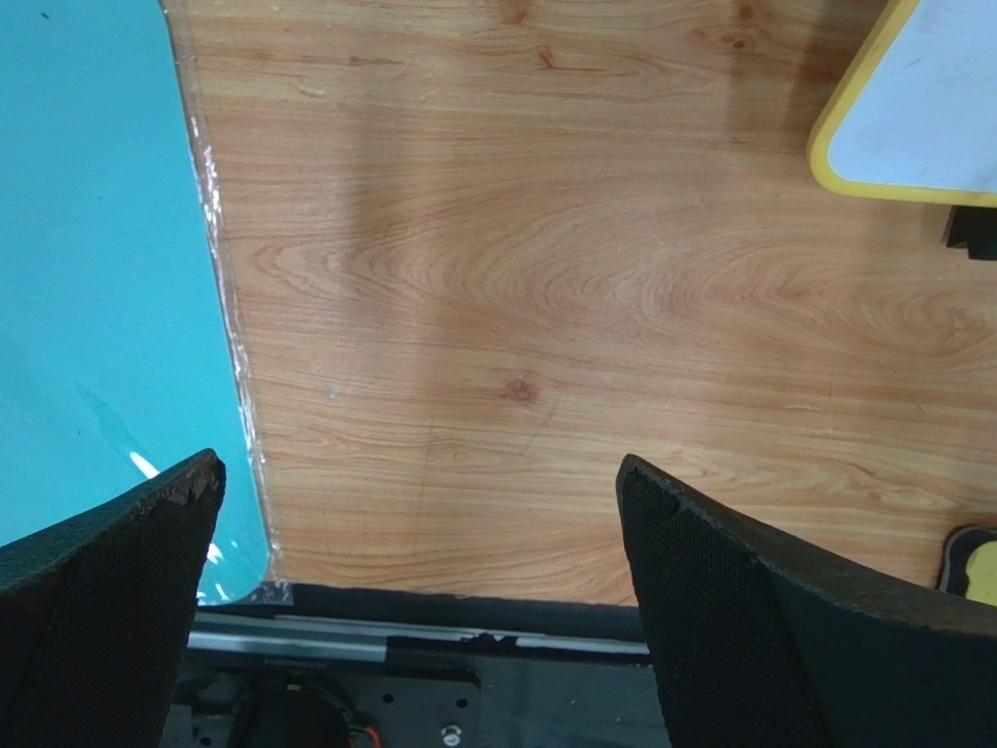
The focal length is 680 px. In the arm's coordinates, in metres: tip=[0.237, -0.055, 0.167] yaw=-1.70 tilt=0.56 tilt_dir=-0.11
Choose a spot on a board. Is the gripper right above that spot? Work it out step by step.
Board: at (967, 104)
Going straight down, the gripper lands at: (425, 311)
Offset right in the picture ≈ 0.180 m
Offset up in the picture ≈ 0.085 m
Picture right, in the arm's axes = (cos(yaw), sin(yaw)) = (cos(-1.70), sin(-1.70)) = (-0.129, -0.992)
Picture up, in the arm's axes = (-sin(yaw), cos(yaw)) = (0.992, -0.129)
Move = offset right * picture right + offset up * picture up = 0.180 * (-0.129, -0.992) + 0.085 * (0.992, -0.129) = (0.061, -0.190) m
Goal = tip + move = (0.237, -0.055) + (0.061, -0.190) = (0.298, -0.245) m
Length of the move = sqrt(0.061^2 + (-0.190)^2) = 0.200 m
Lined up (within 0.02 m)? 0.200 >= 0.02, so no
